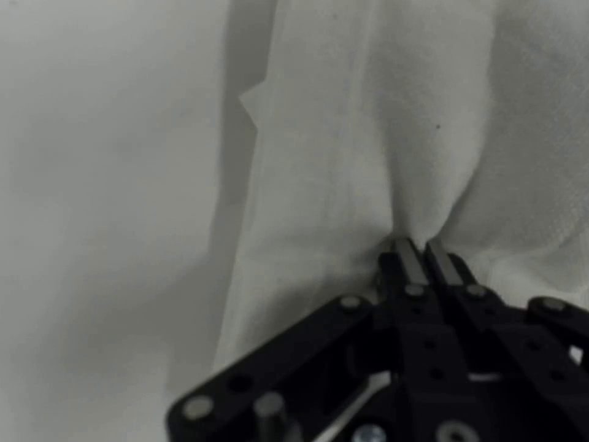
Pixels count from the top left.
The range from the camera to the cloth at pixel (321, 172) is 15.3 centimeters.
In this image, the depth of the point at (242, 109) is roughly 15.9 centimeters.
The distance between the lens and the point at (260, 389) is 9.0 centimeters.
